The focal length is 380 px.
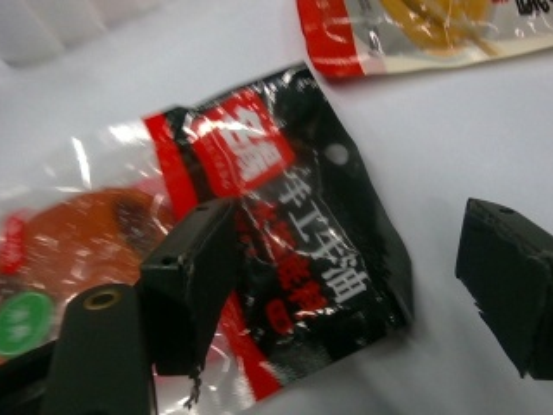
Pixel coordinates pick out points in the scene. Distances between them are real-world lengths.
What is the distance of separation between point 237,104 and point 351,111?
0.048 meters

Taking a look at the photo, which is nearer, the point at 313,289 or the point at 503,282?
the point at 503,282

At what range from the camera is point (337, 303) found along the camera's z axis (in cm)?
10.3

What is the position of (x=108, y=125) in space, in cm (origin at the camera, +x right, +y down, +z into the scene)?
(-7.6, -3.8, 17.9)

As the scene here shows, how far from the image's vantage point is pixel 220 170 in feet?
0.442

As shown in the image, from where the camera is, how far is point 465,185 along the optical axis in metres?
0.130

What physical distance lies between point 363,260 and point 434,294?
0.089 feet

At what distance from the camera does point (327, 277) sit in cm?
10.7

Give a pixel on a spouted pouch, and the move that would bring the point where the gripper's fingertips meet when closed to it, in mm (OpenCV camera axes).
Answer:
(464, 21), offset (62, -87, 43)

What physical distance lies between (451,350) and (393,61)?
0.382 ft

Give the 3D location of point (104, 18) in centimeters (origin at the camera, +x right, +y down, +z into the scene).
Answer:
(-9.4, -10.4, 21.4)

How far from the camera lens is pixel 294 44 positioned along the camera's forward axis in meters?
0.188

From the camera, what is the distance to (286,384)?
0.343 feet

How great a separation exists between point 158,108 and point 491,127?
0.146m

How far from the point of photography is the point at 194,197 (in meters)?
0.128

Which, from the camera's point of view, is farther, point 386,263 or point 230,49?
point 230,49

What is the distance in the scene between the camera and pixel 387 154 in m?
0.143

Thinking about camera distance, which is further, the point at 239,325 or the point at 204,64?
the point at 204,64
